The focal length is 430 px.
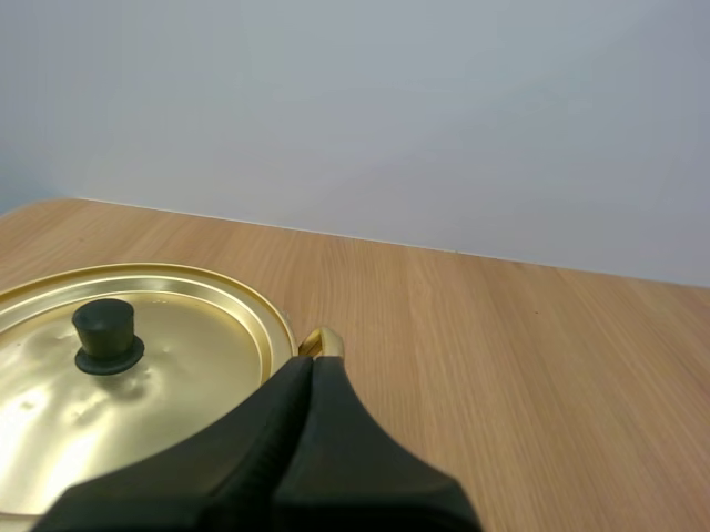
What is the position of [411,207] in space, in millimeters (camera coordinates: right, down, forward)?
(53, -64, 480)

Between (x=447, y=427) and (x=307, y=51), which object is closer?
(x=447, y=427)

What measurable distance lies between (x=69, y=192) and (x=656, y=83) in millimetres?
622

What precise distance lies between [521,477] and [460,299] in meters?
0.188

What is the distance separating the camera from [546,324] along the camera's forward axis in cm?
40.7

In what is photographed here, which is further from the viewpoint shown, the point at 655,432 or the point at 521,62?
the point at 521,62

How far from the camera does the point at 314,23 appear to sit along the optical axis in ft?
1.260

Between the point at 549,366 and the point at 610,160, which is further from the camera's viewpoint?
the point at 610,160

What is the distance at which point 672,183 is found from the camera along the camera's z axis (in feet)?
1.488

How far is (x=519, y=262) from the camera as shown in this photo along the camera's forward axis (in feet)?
1.677

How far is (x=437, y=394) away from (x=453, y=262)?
20.6 centimetres

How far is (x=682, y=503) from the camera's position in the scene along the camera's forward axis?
0.261 m

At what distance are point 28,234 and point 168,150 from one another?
0.507 ft

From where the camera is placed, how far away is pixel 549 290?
0.463 m

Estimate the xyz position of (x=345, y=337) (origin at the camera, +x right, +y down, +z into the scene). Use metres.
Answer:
(-0.014, 0.059, 0.350)

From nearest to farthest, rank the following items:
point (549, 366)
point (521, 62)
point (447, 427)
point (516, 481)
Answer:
point (516, 481), point (447, 427), point (549, 366), point (521, 62)

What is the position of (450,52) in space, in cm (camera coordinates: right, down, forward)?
(8.1, -19.5, 39.4)

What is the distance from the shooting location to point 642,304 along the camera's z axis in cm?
46.6

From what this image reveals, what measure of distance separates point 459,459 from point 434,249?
0.278 metres

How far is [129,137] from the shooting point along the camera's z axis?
1.472 feet

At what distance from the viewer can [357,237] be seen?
503mm

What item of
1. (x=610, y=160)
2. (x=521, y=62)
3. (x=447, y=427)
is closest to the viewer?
(x=447, y=427)

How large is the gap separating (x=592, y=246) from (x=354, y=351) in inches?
12.97
